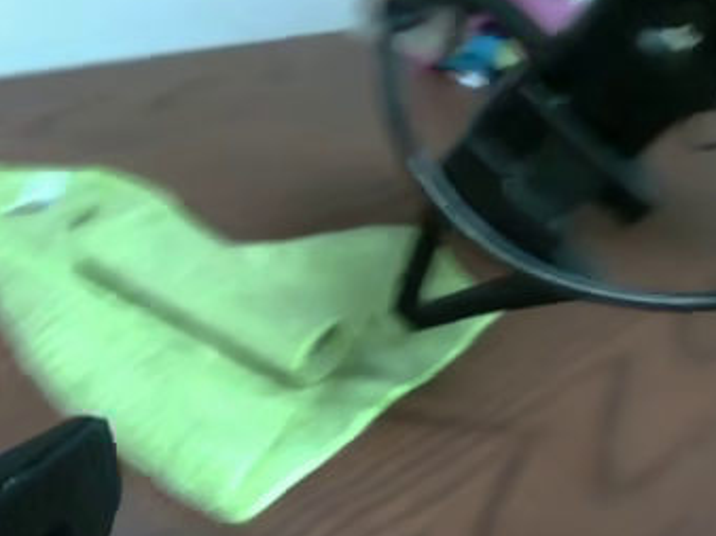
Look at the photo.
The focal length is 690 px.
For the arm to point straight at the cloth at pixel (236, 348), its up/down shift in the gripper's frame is 14 centimeters down.
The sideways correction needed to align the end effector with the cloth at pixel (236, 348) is 10 centimeters left.
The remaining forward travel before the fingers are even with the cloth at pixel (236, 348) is 21 centimeters.
